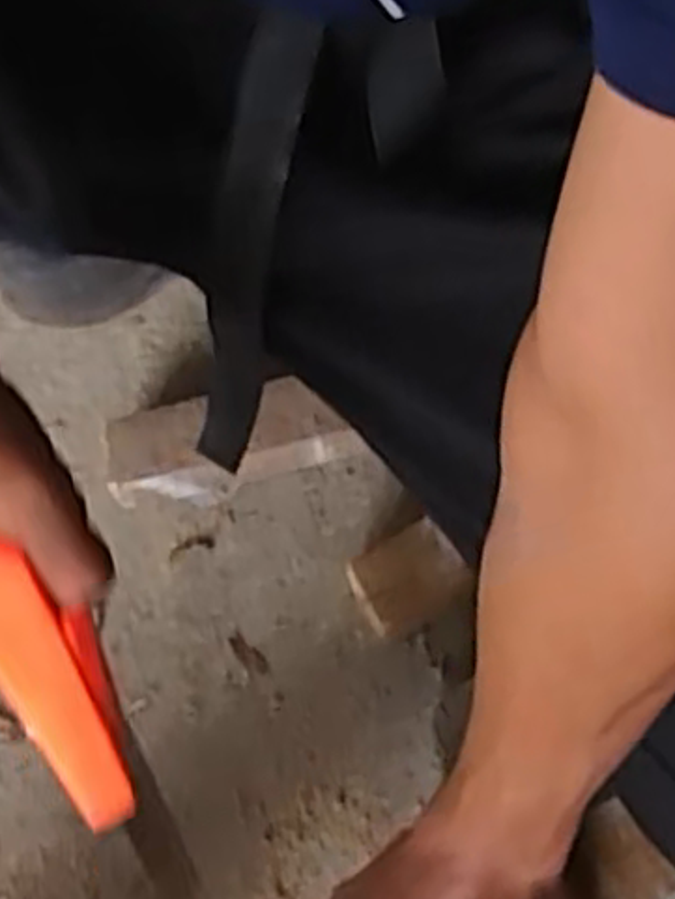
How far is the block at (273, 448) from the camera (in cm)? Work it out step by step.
Endpoints: (107, 486), (354, 431)
Real size ≈ 14.4 cm
Apparent size = √((354 - 107)² + (486 - 431)²) = 253 px
Focal length ≈ 1160 px
Distance from the camera = focal length × real size / apparent size = 1160 × 14.4 / 253 = 66.0 cm
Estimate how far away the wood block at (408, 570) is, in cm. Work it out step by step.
Endpoints: (361, 611), (454, 550)
Real size ≈ 6.1 cm
Apparent size = √((454 - 361)² + (611 - 550)²) = 111 px
Distance from the camera = focal length × real size / apparent size = 1160 × 6.1 / 111 = 63.7 cm
